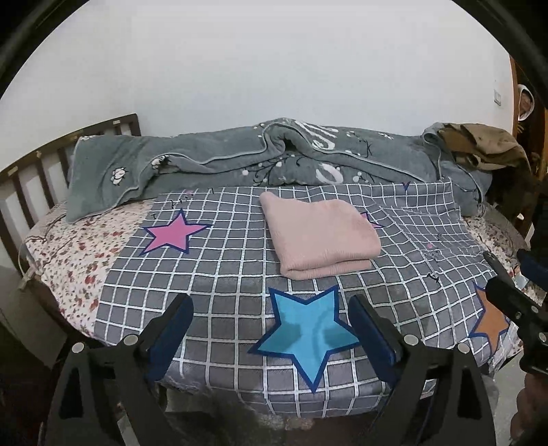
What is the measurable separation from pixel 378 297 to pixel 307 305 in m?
0.124

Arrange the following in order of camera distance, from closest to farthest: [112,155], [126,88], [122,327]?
[122,327]
[112,155]
[126,88]

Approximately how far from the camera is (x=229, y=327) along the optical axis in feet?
0.963

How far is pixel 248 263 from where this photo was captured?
386mm

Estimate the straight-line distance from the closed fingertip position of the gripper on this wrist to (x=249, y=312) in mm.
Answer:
194

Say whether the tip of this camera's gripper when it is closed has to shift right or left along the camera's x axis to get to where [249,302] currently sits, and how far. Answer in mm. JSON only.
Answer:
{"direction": "left", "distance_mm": 33}

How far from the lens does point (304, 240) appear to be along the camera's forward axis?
355 millimetres

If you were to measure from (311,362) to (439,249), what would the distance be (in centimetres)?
40.9

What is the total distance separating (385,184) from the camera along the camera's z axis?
23.60 inches

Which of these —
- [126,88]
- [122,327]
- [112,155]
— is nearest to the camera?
[122,327]

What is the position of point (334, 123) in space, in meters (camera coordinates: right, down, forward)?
(0.310, -0.559, 0.885)

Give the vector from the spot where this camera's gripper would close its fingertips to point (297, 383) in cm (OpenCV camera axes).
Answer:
(3.7, 16.4, 11.0)

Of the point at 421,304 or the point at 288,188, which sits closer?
the point at 421,304

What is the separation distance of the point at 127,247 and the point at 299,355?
0.434m

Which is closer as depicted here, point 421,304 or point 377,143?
point 421,304

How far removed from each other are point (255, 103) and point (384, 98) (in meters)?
0.651

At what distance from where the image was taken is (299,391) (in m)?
0.232

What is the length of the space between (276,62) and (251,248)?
0.924 metres

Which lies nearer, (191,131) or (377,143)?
(377,143)

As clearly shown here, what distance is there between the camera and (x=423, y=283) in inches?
12.32

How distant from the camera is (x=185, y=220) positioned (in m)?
0.515

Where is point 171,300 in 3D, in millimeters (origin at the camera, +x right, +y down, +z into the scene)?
(-168, 104, 320)

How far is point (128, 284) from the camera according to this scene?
1.099 ft

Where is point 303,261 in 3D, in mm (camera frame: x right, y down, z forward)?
(53, 36, 331)

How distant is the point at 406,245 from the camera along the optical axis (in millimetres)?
411

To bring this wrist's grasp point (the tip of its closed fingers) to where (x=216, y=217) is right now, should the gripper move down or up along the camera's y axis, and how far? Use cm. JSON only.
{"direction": "up", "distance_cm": 8.9}

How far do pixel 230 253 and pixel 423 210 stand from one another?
0.613 metres
